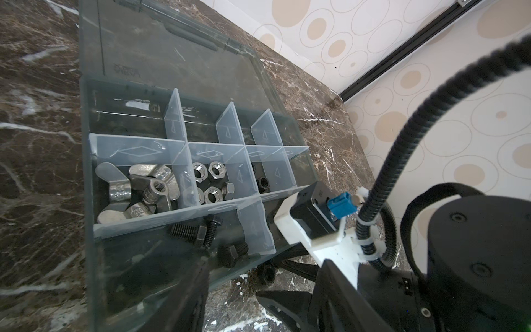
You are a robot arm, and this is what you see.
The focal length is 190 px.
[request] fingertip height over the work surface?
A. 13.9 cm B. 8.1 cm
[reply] A.
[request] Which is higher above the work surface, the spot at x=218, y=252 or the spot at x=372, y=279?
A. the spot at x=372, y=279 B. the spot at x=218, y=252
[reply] A.
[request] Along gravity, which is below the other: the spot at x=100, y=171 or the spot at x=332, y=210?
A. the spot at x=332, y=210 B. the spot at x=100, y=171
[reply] B.
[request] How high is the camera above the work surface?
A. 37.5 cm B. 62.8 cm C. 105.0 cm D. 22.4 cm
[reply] D.
